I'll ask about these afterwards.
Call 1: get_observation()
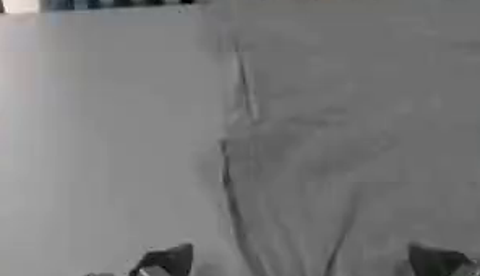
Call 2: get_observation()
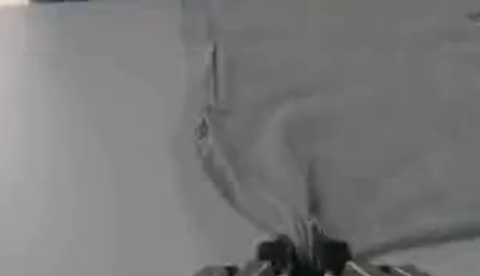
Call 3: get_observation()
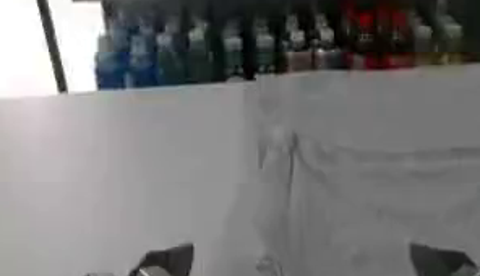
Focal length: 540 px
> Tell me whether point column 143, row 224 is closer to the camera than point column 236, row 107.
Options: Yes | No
Yes
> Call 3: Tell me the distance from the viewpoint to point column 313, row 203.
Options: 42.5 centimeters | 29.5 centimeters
29.5 centimeters
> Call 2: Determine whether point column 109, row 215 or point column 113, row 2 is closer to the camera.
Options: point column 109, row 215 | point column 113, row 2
point column 109, row 215
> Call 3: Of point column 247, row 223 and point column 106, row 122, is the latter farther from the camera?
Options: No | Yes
Yes
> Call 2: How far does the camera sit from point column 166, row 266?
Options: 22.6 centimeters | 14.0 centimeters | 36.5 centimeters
22.6 centimeters
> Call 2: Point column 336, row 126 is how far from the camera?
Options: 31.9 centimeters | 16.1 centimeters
31.9 centimeters
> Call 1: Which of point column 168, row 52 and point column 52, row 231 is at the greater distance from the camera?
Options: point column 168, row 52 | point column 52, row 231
point column 168, row 52
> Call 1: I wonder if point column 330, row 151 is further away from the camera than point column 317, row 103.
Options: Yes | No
No
